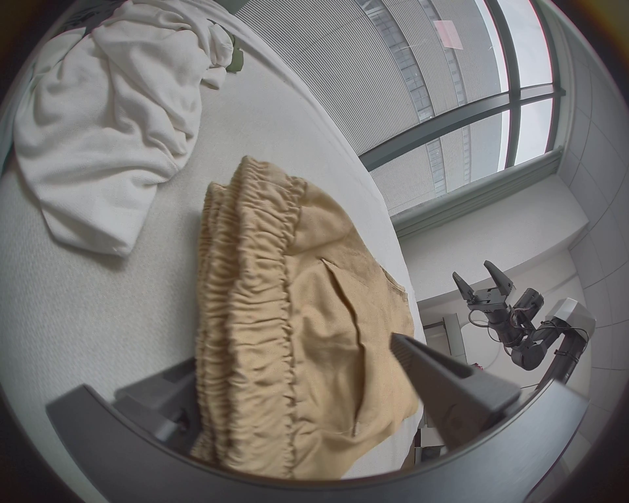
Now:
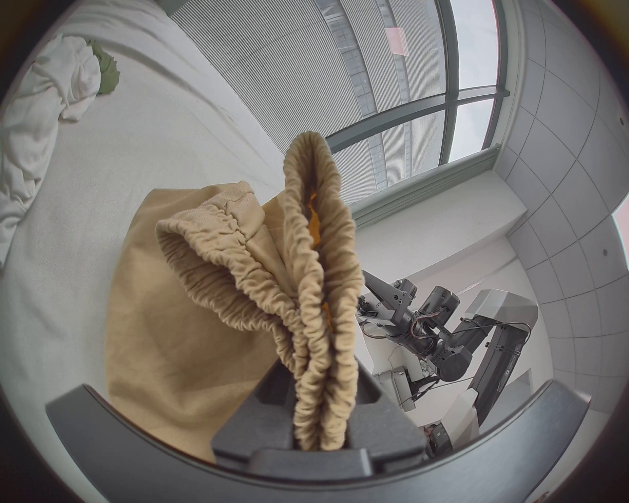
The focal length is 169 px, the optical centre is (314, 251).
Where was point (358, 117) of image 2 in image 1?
[418, 120]
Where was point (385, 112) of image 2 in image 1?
[444, 115]
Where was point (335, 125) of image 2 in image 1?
[397, 128]
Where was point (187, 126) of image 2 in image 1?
[298, 128]
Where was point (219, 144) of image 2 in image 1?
[320, 147]
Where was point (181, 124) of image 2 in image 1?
[294, 126]
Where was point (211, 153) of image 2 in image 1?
[320, 156]
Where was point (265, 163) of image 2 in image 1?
[346, 167]
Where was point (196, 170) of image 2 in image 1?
[318, 172]
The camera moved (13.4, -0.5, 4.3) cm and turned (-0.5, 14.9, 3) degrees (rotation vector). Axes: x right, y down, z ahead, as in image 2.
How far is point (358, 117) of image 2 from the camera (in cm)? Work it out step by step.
Same point in image 1: (418, 120)
Lens distortion: too large to triangulate
Depth ≈ 109.7 cm
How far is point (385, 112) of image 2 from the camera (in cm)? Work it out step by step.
Same point in image 1: (444, 115)
Lens distortion: too large to triangulate
Depth ≈ 105.7 cm
